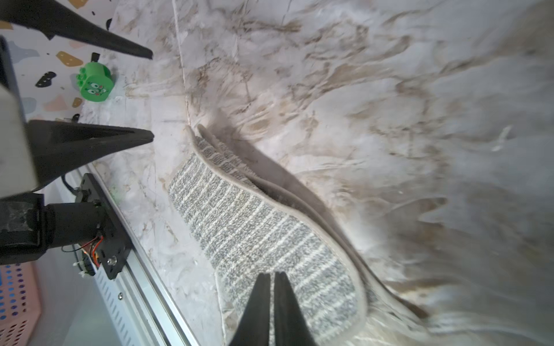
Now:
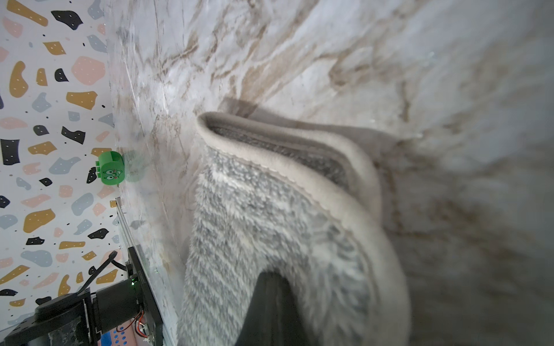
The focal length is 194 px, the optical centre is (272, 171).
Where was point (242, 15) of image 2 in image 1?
[349, 33]
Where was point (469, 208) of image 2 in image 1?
[437, 149]
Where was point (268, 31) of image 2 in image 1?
[366, 51]
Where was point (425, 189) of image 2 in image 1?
[424, 141]
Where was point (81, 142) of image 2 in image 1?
[49, 37]
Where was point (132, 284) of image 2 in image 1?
[96, 207]
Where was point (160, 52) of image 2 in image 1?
[246, 13]
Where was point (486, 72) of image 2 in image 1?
[454, 106]
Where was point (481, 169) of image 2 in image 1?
[444, 136]
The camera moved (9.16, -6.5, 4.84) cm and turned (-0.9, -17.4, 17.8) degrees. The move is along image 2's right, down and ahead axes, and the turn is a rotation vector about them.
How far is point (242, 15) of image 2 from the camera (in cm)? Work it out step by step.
Match in image 1: (349, 33)
Lens distortion: small, but non-square pixels can throw off triangulation
Depth ≈ 9.8 cm
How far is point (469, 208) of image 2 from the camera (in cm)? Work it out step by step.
Match in image 1: (437, 149)
Lens distortion: small
Without the rotation = (437, 149) rotated by (0.9, 17.4, -17.8) degrees = (555, 55)
Shift in y = 55 - 208 = -153 px
Pixels from centre = 55 - 171 = -116 px
Depth = (focal length · move down - pixels from centre · move ahead) / shift = (194 · (-6.5) - (-116) · 4.84) / (-153) = (-1261 - (-561.44)) / (-153) = -699.56 / (-153) = 4.6 cm
